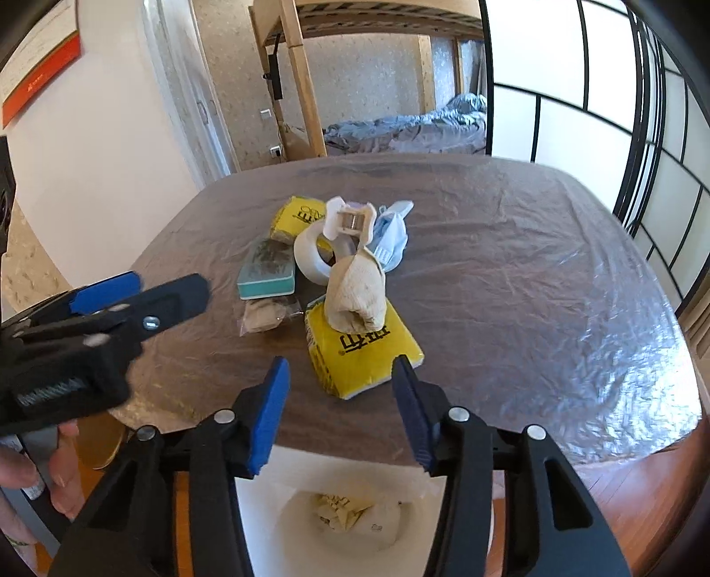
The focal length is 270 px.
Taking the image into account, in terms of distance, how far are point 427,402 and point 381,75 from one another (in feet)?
9.852

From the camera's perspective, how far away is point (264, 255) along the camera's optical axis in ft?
0.688

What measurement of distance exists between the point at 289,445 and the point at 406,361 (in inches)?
3.61

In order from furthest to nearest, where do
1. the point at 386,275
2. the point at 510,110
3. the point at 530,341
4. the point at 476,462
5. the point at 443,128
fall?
the point at 443,128 > the point at 510,110 > the point at 386,275 > the point at 530,341 > the point at 476,462

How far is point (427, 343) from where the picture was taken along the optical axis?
0.572 ft

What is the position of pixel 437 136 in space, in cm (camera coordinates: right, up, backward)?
(62.6, 107.7, -147.5)

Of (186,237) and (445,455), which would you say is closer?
(445,455)

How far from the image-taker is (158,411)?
0.168m

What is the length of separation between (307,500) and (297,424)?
4.8cm

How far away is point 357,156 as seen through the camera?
410 millimetres

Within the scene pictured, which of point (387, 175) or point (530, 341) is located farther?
point (387, 175)

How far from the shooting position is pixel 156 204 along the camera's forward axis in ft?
1.684

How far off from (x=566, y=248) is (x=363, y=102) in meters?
2.765

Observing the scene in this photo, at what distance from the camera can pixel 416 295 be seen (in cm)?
20.1

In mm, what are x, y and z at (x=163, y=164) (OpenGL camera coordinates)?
(-396, 304, -459)

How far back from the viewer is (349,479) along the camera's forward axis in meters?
0.128

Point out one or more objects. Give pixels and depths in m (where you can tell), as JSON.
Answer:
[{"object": "white tape roll", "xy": [311, 253], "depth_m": 0.193}, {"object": "clear bag", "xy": [264, 318]}, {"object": "yellow packet", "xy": [362, 351], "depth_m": 0.161}, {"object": "teal box", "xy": [266, 271], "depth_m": 0.194}, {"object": "brown table", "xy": [510, 266], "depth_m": 0.204}, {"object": "white bin", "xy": [284, 502], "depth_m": 0.122}]

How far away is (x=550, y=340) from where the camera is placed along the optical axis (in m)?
0.154
